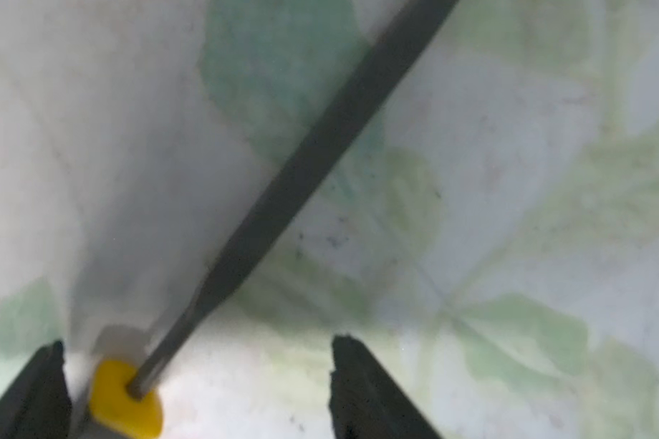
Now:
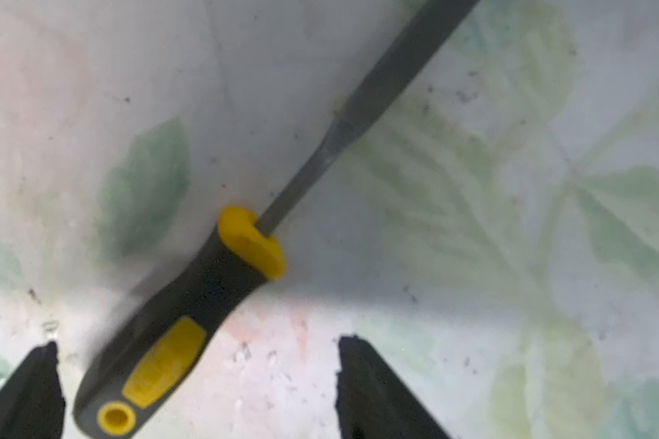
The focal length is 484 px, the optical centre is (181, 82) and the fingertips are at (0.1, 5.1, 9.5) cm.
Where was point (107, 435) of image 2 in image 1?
out of view
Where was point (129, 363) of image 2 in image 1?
out of view
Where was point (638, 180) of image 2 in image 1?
[507, 306]
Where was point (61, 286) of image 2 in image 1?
out of view
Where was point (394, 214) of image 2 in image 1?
[274, 353]
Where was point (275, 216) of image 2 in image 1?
[151, 373]
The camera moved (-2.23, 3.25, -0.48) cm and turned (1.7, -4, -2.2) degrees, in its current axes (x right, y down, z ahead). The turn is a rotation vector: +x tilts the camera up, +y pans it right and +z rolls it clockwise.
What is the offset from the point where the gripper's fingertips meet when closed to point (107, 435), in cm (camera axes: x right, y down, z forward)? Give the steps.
In image 1: out of view, so can't triangulate
Estimated depth: about 11.1 cm
Right of the camera: about -1.7 cm
Down from the camera: about 7.6 cm
Offset = (right, down, depth) - fingertips = (-1.7, 7.6, 11.1) - (0.1, 5.1, 9.5) = (-1.8, 2.5, 1.6) cm
Between the fingers? no
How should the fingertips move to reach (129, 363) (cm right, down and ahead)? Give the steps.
In image 1: out of view, so can't triangulate
Estimated depth: about 10.5 cm
Right of the camera: about -1.1 cm
Down from the camera: about 5.7 cm
Offset = (right, down, depth) - fingertips = (-1.1, 5.7, 10.5) - (0.1, 5.1, 9.5) = (-1.2, 0.6, 1.0) cm
Between the fingers? maybe
